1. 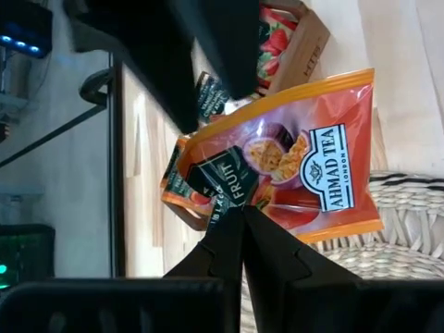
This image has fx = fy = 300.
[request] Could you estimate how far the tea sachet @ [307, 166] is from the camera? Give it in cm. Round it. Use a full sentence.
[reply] The distance between the lens and the tea sachet @ [307, 166] is 10 centimetres.
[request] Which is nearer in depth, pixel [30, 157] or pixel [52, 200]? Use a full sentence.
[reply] In this photo, of pixel [30, 157] and pixel [52, 200], the one closer to the camera is pixel [52, 200].
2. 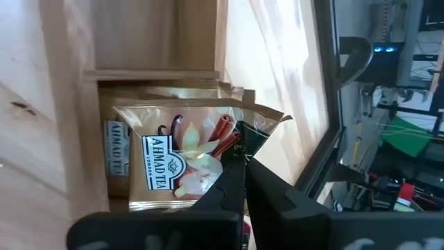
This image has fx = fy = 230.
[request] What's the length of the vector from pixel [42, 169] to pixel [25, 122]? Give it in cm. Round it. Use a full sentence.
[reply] Measured point to point, pixel [42, 169] and pixel [25, 122] are 3 centimetres apart.
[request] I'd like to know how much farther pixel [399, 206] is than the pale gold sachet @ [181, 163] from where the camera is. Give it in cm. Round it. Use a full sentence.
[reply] Relative to the pale gold sachet @ [181, 163], pixel [399, 206] is further back by 308 centimetres.
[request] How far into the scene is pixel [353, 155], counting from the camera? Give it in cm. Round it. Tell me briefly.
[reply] The camera's distance to pixel [353, 155] comes out to 367 centimetres.
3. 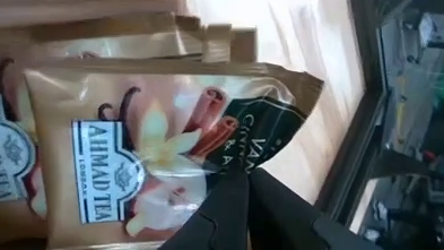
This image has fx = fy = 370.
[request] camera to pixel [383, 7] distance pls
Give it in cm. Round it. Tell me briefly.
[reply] The picture puts pixel [383, 7] at a depth of 33 centimetres.
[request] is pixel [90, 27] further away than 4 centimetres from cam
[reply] Yep
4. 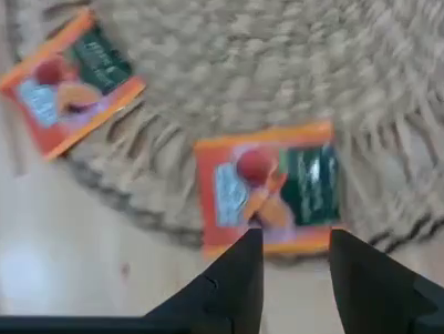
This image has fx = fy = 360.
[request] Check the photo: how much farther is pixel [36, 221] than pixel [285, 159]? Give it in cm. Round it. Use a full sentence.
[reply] Relative to the camera, pixel [36, 221] is deeper than pixel [285, 159] by 5 centimetres.
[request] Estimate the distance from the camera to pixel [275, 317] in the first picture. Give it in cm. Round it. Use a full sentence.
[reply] The z-distance from the camera to pixel [275, 317] in the first picture is 7 centimetres.
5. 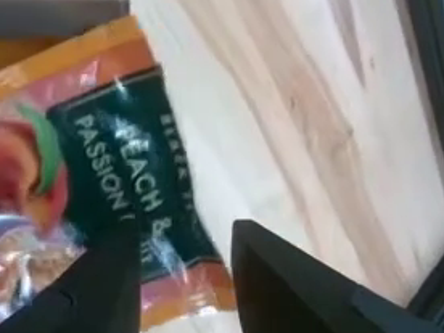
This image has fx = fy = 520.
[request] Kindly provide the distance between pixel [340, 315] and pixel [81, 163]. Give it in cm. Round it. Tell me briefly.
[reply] Between pixel [340, 315] and pixel [81, 163], the distance is 6 centimetres.
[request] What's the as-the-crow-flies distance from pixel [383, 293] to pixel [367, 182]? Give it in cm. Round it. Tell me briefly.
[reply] The Euclidean distance from pixel [383, 293] to pixel [367, 182] measures 10 centimetres.
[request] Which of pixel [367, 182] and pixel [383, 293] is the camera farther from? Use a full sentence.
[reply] Of pixel [367, 182] and pixel [383, 293], the more remote from the camera is pixel [383, 293].
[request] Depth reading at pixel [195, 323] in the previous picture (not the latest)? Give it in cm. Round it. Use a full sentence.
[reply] The distance from the camera to pixel [195, 323] in the previous picture (not the latest) is 4 centimetres.
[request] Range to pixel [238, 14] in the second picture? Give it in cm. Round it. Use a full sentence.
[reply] The distance between the lens and pixel [238, 14] in the second picture is 20 centimetres.
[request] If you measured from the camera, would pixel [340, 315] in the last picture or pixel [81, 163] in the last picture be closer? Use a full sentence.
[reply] In the comparison between pixel [340, 315] in the last picture and pixel [81, 163] in the last picture, the closer to the camera is pixel [340, 315] in the last picture.
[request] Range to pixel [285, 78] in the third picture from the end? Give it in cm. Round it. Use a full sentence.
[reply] Pixel [285, 78] in the third picture from the end sits 10 centimetres from the camera.
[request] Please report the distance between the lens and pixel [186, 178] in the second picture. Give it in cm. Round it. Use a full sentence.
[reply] Seen from the camera, pixel [186, 178] in the second picture lies at a depth of 11 centimetres.
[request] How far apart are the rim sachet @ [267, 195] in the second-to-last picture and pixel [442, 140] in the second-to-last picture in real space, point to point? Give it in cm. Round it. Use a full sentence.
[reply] The segment joining the rim sachet @ [267, 195] in the second-to-last picture and pixel [442, 140] in the second-to-last picture has a length of 9 centimetres.
